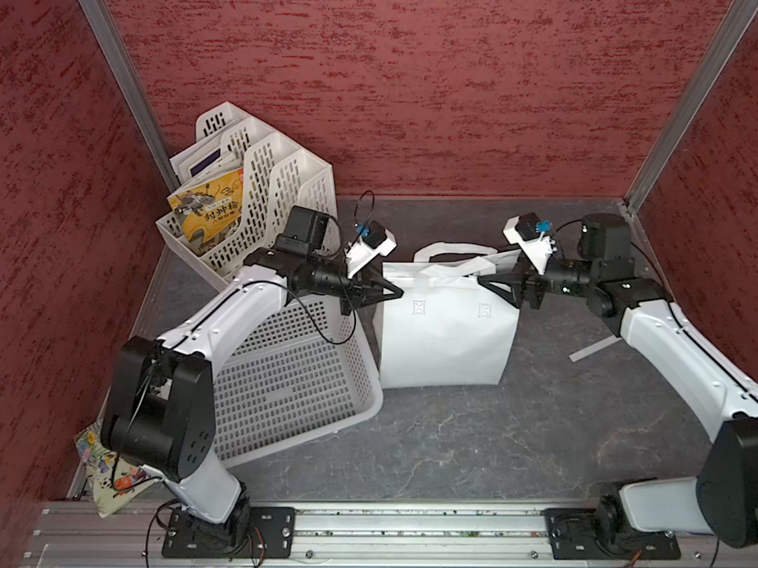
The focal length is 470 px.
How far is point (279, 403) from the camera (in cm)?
88.5
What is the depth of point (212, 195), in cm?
96.6
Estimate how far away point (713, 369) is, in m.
0.49
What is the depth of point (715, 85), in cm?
97.6
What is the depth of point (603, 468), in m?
0.83
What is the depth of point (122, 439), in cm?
46.8
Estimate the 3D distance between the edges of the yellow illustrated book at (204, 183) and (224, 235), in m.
0.14
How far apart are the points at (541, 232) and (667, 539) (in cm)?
53.6
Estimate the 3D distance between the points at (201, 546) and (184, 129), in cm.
84.3
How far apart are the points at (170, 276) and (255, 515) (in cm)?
56.4
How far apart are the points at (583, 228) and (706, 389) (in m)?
0.27
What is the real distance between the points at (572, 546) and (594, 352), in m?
0.36
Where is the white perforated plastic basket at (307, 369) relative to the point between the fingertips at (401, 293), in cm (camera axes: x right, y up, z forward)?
-18.1, -16.3, 13.3
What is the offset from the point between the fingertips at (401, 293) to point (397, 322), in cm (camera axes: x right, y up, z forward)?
-0.6, -5.0, 1.1
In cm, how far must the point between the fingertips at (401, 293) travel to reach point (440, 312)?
7.6
